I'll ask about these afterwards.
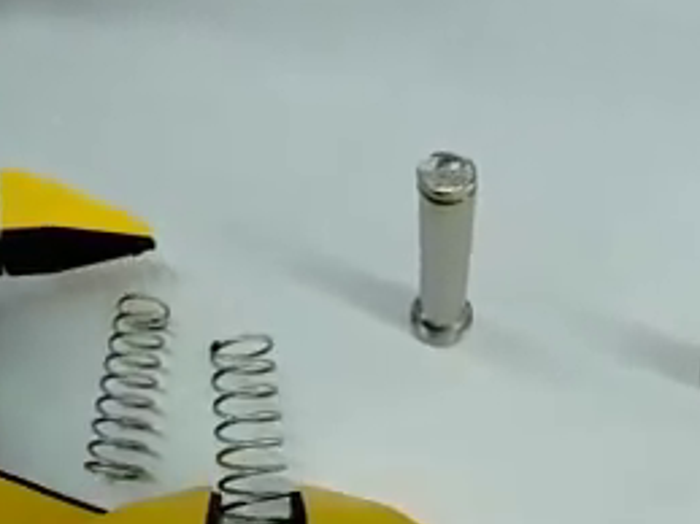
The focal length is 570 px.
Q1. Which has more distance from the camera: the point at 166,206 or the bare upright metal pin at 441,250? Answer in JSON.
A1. {"value": "point at 166,206"}

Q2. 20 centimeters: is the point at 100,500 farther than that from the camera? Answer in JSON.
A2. {"value": false}

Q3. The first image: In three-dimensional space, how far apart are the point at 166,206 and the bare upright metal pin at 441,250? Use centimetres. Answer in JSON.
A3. {"value_cm": 10.9}

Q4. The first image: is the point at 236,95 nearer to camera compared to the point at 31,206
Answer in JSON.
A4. {"value": false}

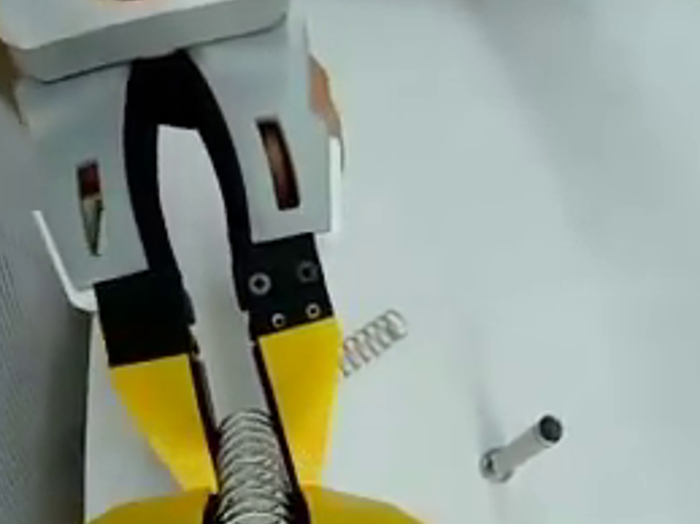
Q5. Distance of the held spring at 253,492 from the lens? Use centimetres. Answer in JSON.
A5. {"value_cm": 11.9}

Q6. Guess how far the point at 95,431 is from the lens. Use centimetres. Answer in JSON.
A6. {"value_cm": 23.4}

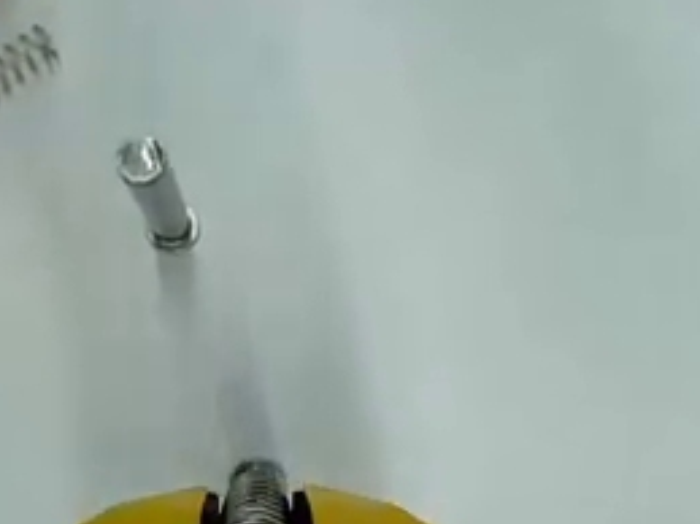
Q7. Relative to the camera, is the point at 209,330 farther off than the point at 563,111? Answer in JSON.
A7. {"value": false}

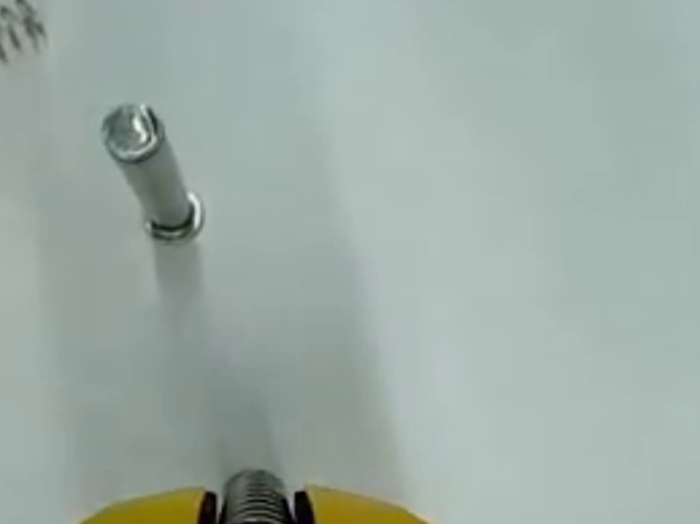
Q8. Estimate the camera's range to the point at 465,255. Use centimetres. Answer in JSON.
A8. {"value_cm": 16.2}

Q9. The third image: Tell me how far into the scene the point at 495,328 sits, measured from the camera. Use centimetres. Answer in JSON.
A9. {"value_cm": 18.3}

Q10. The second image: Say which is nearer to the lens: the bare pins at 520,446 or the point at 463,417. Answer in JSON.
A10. {"value": "bare pins at 520,446"}

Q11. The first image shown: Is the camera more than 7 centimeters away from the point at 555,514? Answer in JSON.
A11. {"value": true}

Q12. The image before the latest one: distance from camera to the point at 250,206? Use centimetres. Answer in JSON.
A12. {"value_cm": 17.7}

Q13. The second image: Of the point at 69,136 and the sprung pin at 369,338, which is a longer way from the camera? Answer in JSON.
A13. {"value": "sprung pin at 369,338"}

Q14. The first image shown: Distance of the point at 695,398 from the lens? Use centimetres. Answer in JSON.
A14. {"value_cm": 13.2}

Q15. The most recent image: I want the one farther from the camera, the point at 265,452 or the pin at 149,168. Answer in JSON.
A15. {"value": "point at 265,452"}

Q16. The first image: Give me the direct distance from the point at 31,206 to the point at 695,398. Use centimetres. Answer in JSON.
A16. {"value_cm": 19.0}

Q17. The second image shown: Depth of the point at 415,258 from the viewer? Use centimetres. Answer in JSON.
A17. {"value_cm": 31.2}

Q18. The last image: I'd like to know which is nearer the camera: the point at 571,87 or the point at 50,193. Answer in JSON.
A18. {"value": "point at 50,193"}

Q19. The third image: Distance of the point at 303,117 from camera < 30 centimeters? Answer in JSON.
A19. {"value": true}

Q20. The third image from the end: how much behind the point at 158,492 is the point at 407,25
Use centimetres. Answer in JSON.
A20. {"value_cm": 22.0}

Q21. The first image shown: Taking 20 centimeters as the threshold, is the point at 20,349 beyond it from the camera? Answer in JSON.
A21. {"value": false}

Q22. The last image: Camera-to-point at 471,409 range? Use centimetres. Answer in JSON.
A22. {"value_cm": 15.3}

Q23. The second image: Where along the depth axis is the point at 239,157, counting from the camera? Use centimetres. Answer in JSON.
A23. {"value_cm": 13.2}

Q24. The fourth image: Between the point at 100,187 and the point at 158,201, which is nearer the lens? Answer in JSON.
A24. {"value": "point at 158,201"}

